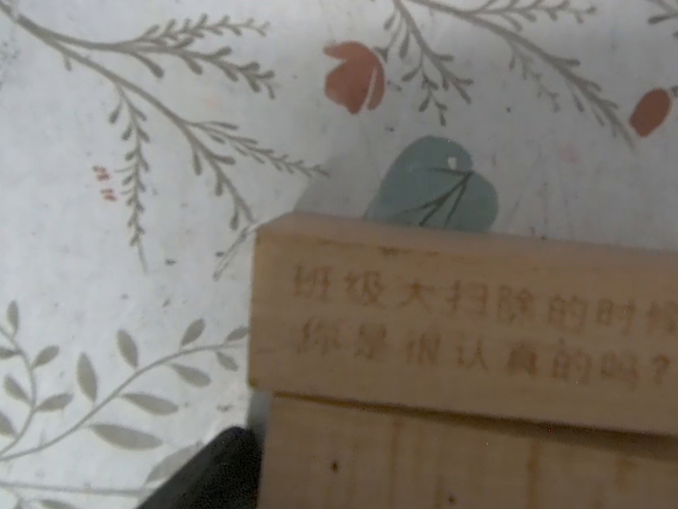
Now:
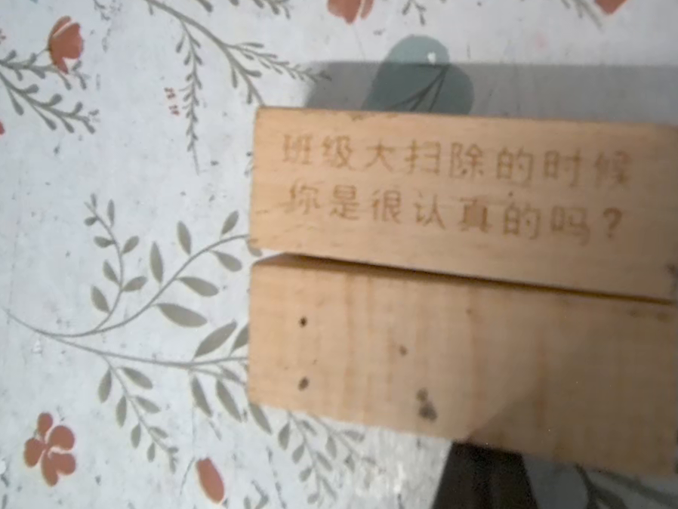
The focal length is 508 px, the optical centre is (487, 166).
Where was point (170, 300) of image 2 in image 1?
[108, 420]
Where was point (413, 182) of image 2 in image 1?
[455, 324]
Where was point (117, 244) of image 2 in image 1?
[25, 355]
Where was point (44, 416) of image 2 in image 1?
out of view
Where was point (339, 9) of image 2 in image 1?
[340, 95]
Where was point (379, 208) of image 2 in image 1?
[414, 349]
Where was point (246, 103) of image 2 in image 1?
[214, 195]
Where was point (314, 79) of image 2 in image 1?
[307, 173]
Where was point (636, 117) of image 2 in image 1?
[662, 240]
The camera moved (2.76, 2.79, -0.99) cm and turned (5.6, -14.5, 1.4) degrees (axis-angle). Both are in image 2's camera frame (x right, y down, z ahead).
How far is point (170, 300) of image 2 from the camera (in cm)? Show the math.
Same point in image 1: (108, 420)
Lens distortion: small, but non-square pixels can throw off triangulation
Depth ≈ 11.6 cm
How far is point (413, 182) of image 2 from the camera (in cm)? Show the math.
Same point in image 1: (455, 324)
Lens distortion: small, but non-square pixels can throw off triangulation
Depth ≈ 8.5 cm
